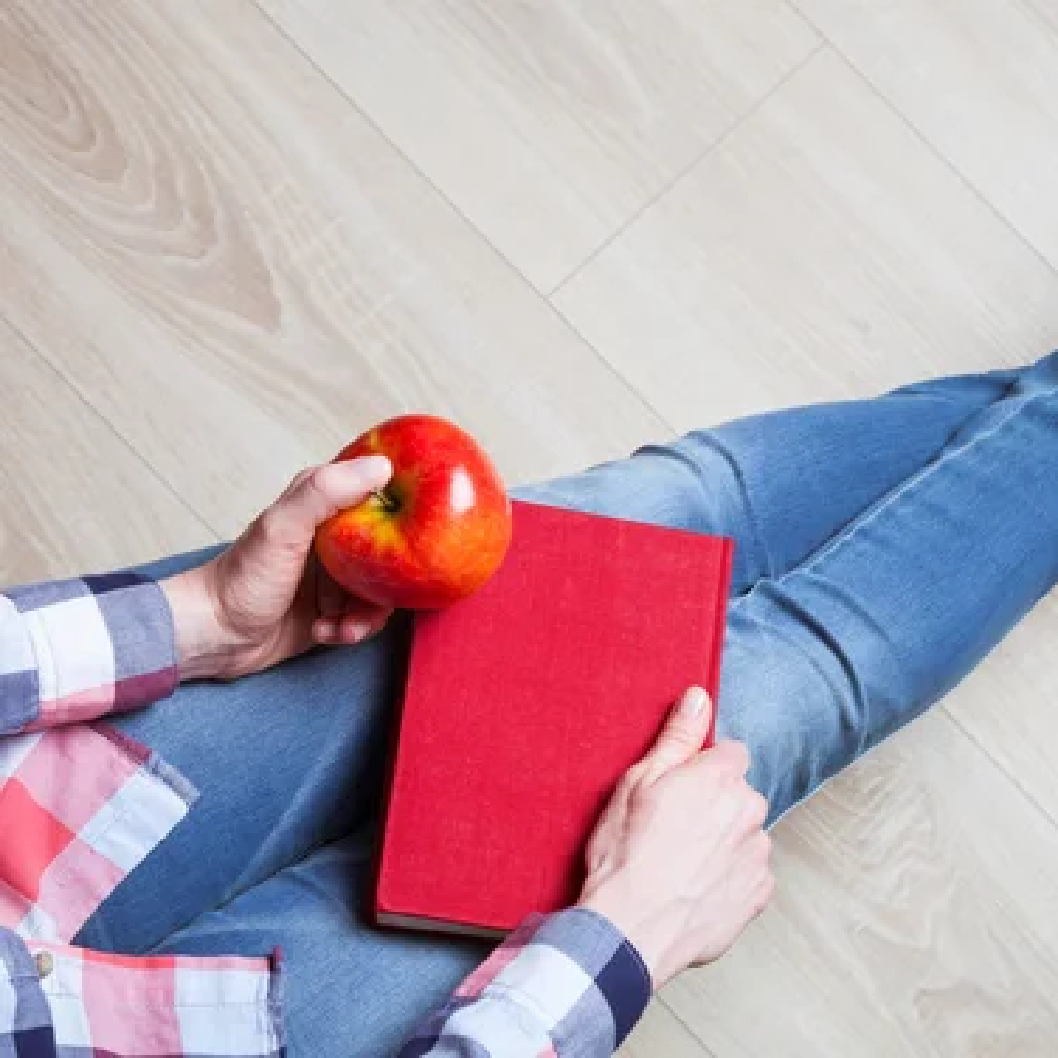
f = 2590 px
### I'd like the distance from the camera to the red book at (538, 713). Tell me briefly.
About 119.5 centimetres.

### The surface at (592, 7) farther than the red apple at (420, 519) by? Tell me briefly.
41.9 centimetres farther.

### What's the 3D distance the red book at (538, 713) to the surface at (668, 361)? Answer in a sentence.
That's roughly 36.6 centimetres.

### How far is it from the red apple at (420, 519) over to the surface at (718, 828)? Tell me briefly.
Just about 19.7 centimetres.

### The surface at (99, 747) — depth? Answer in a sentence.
It's about 113.8 centimetres away.

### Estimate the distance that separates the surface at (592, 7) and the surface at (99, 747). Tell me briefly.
About 60.3 centimetres.

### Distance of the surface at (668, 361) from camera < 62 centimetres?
No.

